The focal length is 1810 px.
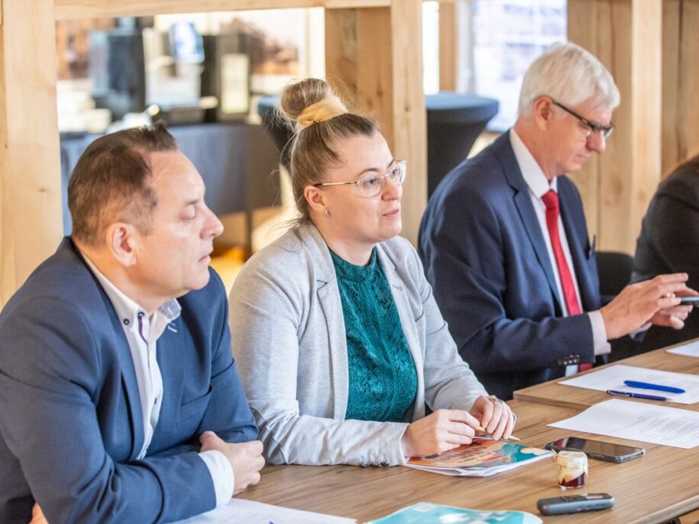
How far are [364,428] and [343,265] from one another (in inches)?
22.2

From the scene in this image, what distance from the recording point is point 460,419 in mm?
3423

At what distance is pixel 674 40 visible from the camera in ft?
24.7

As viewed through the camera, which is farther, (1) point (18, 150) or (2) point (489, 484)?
(1) point (18, 150)

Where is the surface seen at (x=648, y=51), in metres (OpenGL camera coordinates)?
(1.13, 0.79, -6.80)

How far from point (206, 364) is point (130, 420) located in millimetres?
293

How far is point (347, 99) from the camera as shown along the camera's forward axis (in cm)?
431

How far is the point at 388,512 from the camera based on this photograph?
2.91m

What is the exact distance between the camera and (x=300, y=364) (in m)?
3.70

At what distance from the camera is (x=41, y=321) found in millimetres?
2719

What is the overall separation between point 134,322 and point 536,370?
2136mm

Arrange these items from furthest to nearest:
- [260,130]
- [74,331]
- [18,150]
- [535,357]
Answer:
1. [260,130]
2. [535,357]
3. [18,150]
4. [74,331]

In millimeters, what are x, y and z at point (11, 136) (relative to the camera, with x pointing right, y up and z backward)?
(-687, 254, -3674)

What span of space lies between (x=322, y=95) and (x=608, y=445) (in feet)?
3.66

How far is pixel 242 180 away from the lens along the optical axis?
1171 cm

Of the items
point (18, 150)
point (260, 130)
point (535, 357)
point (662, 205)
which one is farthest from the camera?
point (260, 130)

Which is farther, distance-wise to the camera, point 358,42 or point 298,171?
point 358,42

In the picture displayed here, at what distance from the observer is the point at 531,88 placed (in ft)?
17.0

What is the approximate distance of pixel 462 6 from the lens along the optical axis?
40.4 feet

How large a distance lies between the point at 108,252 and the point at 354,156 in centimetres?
103

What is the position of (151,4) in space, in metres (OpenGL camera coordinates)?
(-0.45, 0.59, -4.15)

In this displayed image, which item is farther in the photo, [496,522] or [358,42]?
[358,42]

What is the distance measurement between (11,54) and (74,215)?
0.87 m
